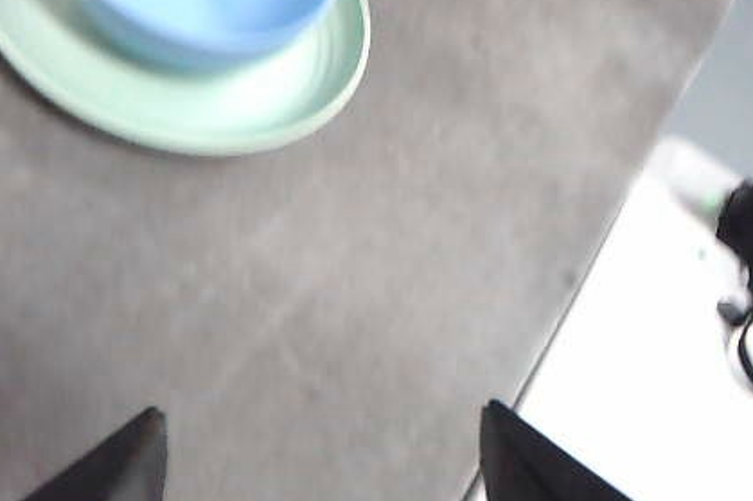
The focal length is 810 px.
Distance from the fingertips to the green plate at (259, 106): 310 mm.
